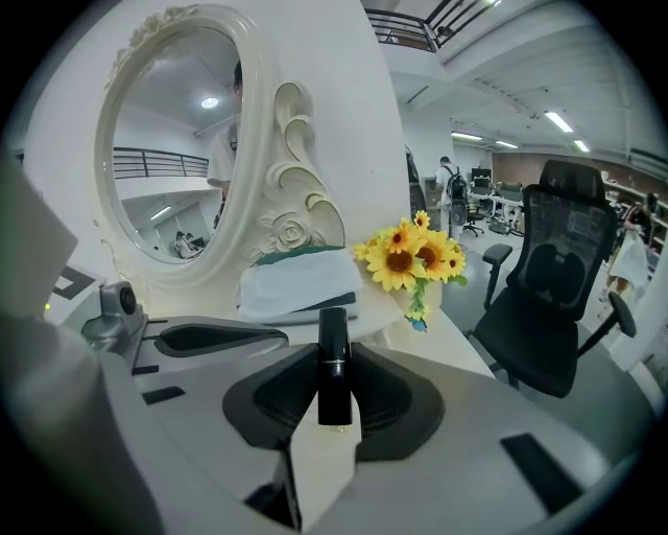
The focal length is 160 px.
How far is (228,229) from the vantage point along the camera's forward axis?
0.730 feet

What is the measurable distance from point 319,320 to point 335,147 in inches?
10.61

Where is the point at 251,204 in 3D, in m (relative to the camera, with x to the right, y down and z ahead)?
(-0.128, -0.094, 0.213)

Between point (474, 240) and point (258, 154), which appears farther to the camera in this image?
point (474, 240)

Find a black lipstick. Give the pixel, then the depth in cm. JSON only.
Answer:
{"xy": [332, 344], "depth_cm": 10.3}

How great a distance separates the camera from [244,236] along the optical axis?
9.34 inches

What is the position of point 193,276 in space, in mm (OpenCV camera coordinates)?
(-280, 19, 250)

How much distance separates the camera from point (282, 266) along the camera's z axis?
0.202 meters

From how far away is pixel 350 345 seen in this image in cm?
10.4

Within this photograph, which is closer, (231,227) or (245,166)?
(245,166)

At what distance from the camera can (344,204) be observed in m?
0.275

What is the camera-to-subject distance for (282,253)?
209mm

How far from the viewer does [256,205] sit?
0.716 feet

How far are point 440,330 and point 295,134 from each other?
392mm

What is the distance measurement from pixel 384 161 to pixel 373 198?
73 mm

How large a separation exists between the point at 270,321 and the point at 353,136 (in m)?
0.318

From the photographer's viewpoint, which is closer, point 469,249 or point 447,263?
point 447,263

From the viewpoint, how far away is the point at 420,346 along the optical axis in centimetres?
22.4
